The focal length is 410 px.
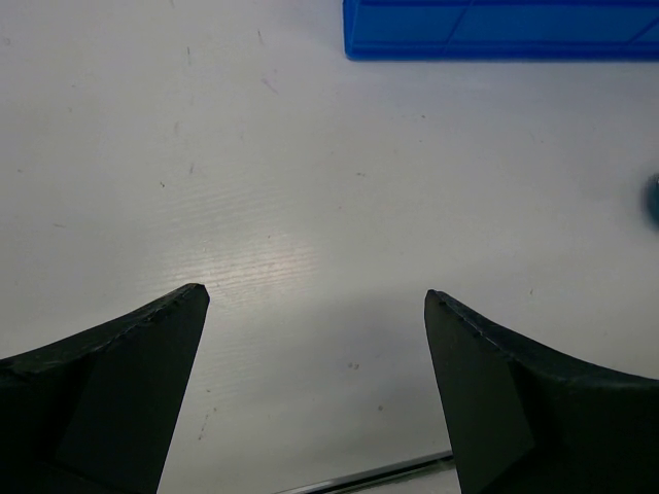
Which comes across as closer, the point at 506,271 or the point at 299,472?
the point at 299,472

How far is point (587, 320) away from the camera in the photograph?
34.3cm

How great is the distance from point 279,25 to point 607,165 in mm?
319

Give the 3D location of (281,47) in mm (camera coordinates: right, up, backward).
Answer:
(-42, 179, -354)

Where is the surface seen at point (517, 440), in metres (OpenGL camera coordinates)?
(0.036, -0.036, -0.076)

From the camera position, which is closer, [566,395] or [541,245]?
[566,395]

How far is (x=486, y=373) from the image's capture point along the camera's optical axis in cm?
9.1

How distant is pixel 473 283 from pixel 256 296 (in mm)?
181

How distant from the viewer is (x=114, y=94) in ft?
1.12

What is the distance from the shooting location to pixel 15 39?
34.2cm

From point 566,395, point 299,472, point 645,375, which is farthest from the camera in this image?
point 645,375

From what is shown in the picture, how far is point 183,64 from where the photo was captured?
0.35 meters

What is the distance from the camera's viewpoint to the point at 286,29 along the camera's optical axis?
0.36 metres

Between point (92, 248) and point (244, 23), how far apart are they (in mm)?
234

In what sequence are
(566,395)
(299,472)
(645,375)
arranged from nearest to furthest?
(566,395)
(299,472)
(645,375)

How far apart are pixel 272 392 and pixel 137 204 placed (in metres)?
0.19

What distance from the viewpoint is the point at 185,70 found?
0.35 metres

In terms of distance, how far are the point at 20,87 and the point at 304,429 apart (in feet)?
1.21

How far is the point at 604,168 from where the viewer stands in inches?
14.14

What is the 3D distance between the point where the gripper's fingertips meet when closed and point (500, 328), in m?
0.07

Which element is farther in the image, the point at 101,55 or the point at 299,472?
the point at 101,55

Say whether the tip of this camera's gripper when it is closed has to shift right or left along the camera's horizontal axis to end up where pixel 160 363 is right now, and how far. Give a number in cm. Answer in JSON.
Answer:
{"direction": "left", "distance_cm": 4.1}

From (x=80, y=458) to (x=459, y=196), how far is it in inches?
12.87

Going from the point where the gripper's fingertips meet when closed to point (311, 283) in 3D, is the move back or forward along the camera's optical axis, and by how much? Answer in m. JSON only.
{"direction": "forward", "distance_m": 0.184}

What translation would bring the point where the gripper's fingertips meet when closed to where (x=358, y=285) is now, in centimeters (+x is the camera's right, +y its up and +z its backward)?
(3.0, -1.2, -18.6)

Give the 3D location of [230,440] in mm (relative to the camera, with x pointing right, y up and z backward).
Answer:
(-78, -150, -317)

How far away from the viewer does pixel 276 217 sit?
0.34 m
